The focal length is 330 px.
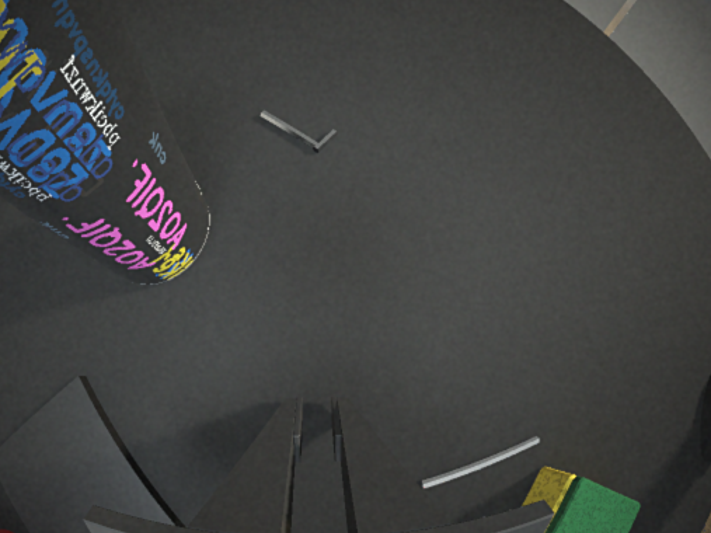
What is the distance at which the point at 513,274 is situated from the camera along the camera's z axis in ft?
0.509

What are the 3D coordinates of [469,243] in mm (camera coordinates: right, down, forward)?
(55, -11, 156)

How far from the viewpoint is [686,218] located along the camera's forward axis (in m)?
0.215

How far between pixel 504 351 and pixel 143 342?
0.528 ft

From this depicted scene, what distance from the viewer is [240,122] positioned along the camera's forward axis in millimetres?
158

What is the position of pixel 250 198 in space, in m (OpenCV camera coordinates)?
(-0.048, -0.032, 0.145)

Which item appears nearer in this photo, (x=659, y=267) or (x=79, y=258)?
(x=79, y=258)

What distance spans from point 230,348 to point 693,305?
35.1 centimetres

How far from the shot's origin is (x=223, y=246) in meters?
0.136

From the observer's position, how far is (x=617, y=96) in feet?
0.820

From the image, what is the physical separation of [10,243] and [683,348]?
1.531 feet

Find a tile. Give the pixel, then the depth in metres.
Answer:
(72, 478), 0.086 metres

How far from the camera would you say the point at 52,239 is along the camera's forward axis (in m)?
0.122

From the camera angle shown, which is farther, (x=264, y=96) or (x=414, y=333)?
(x=264, y=96)

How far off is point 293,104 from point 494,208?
0.121 meters

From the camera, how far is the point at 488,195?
0.167 m

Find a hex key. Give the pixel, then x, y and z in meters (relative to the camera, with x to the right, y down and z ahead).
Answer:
[300,135], at (-0.026, -0.066, 0.156)

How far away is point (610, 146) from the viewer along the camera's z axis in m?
0.211
